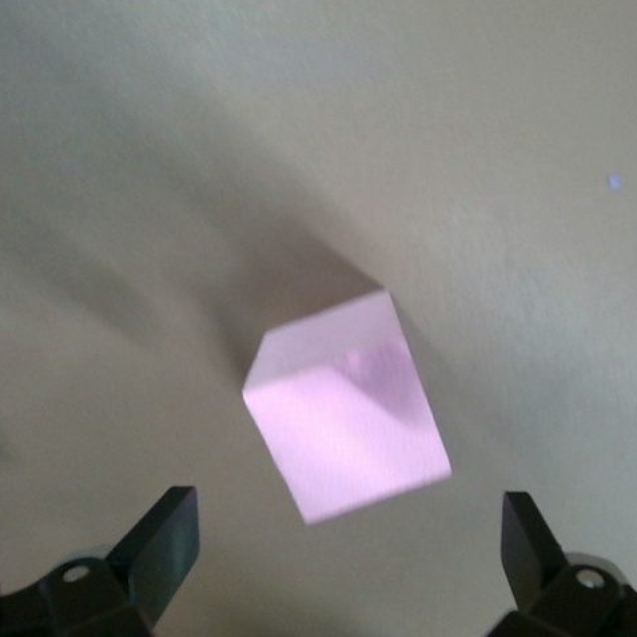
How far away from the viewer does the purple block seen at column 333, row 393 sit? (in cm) The depth is 18.0 cm.
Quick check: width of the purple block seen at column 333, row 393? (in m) About 0.058 m, judging by the image.
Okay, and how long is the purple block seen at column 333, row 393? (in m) It's 0.083 m long.
